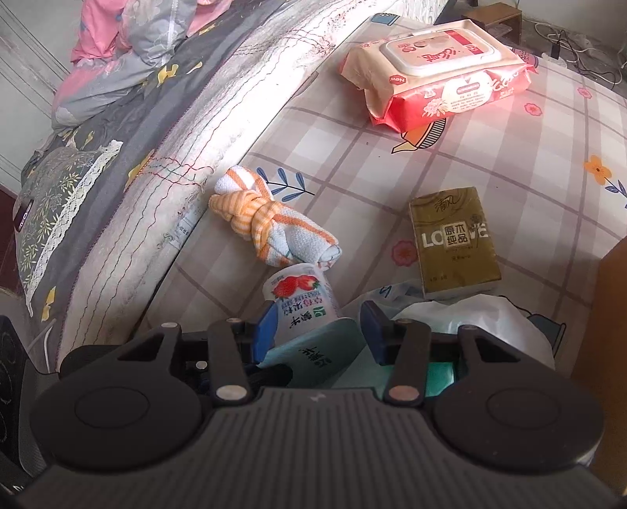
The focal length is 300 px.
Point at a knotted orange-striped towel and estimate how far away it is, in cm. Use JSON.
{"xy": [274, 227], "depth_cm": 22.2}
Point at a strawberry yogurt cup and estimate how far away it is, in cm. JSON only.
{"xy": [302, 294], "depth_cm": 18.1}
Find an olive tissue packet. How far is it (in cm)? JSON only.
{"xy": [455, 243], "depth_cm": 18.2}
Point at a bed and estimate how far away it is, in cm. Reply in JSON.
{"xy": [157, 118], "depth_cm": 36.8}
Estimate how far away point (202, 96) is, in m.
0.355
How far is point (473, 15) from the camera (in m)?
0.774
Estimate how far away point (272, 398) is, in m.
0.055
